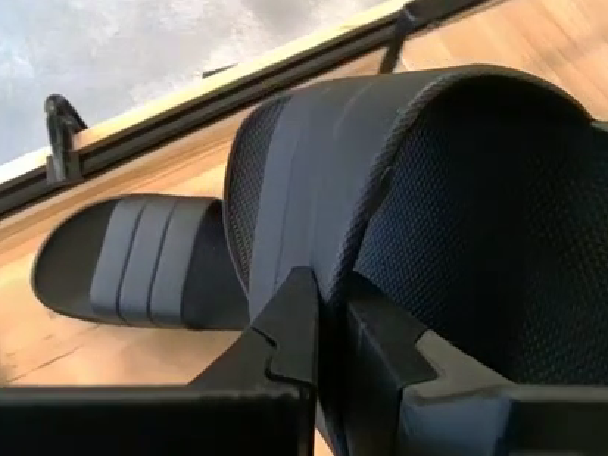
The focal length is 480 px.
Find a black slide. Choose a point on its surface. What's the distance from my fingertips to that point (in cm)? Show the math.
Where the fingertips would meet: pixel (333, 293), depth ~ 11.0 cm
Black slide: pixel (133, 266), depth ~ 32.4 cm
Ahead = object depth - fingertip depth = 32.4 - 11.0 = 21.4 cm
Right of the fingertips ~ -11.6 cm
Down from the fingertips ~ 1.9 cm
Distance = sqrt(ahead**2 + right**2 + down**2) = sqrt(21.4**2 + (-11.6)**2 + 1.9**2) = 24.4 cm
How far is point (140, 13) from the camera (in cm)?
151.9
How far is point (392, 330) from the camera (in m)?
0.074
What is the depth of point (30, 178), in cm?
38.5
